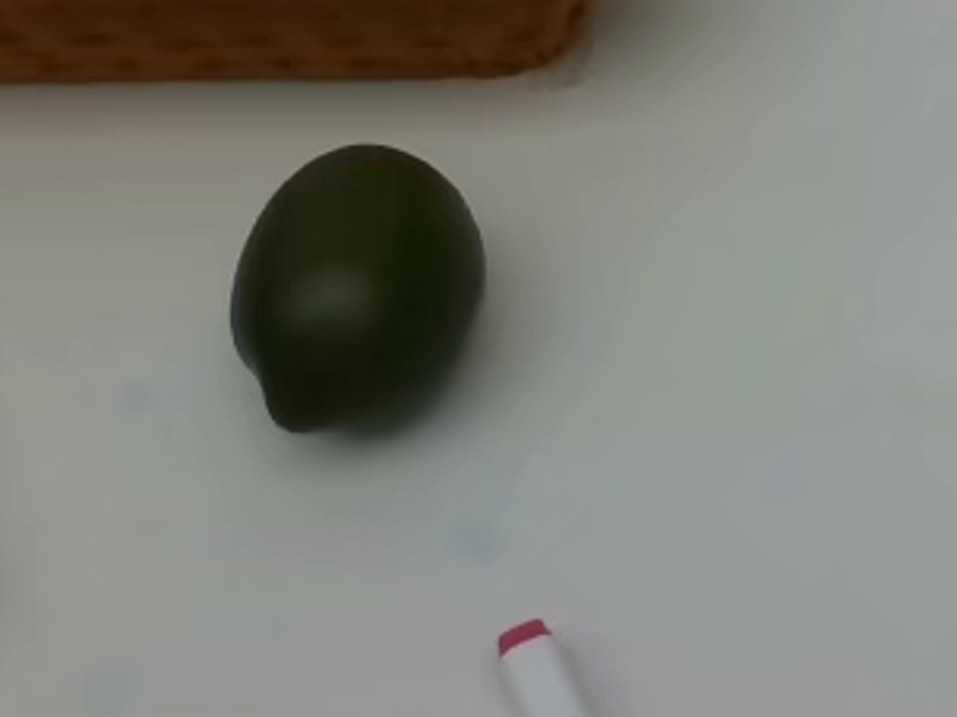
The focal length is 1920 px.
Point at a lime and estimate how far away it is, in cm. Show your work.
Pixel: (358, 285)
Edge pixels: (358, 146), (358, 431)
Size in pixels = 431 - 146 = 285 px
Actual size ≈ 7.0 cm
Distance = focal length * actual size / size in pixels = 1920 * 7.0 / 285 = 47.2 cm
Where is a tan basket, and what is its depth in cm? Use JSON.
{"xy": [153, 11], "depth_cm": 52.8}
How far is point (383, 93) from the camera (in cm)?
55.5
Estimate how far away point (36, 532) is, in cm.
45.7
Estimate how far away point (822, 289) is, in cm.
49.4
